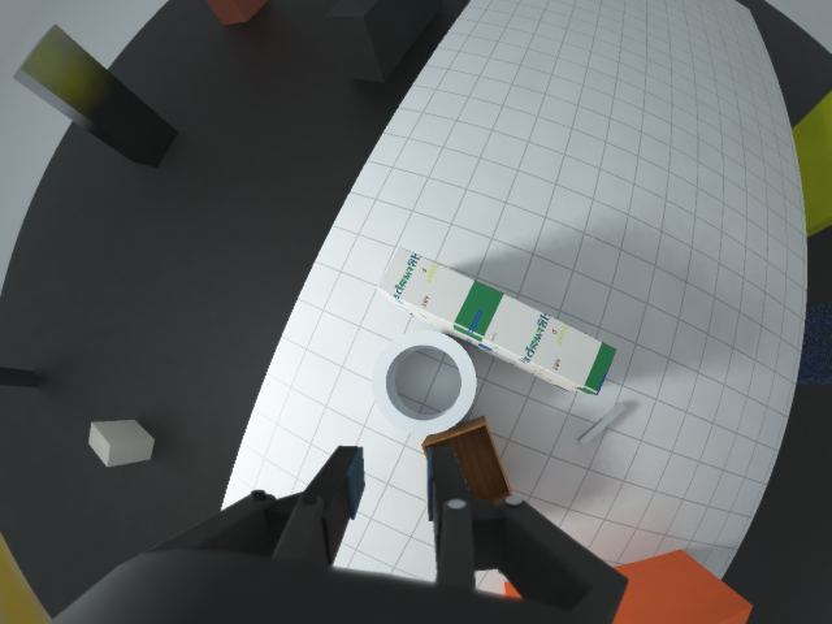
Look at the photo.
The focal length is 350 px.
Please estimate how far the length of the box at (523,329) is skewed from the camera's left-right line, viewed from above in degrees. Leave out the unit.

27

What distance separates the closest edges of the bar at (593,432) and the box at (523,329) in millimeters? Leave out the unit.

56

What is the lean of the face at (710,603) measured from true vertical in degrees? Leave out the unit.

0

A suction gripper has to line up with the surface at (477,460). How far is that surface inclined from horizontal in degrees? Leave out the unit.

0

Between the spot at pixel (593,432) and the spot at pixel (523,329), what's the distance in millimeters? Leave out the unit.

176

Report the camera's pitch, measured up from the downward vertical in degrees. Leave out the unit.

13

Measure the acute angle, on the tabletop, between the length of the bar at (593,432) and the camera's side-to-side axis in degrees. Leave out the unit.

37

